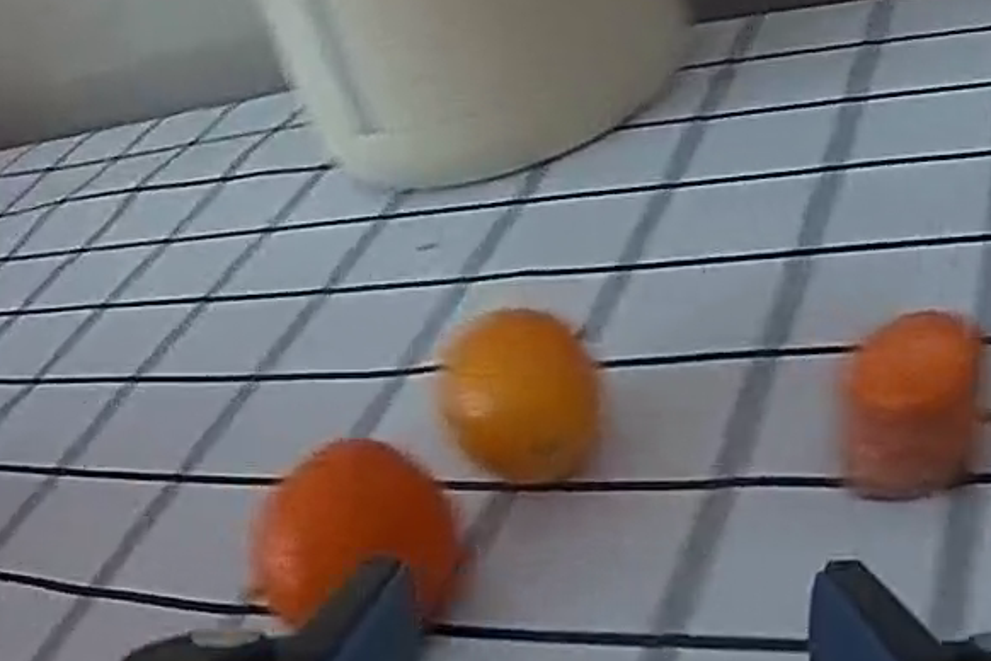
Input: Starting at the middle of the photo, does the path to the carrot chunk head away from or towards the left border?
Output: away from
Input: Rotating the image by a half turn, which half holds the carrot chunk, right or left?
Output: left
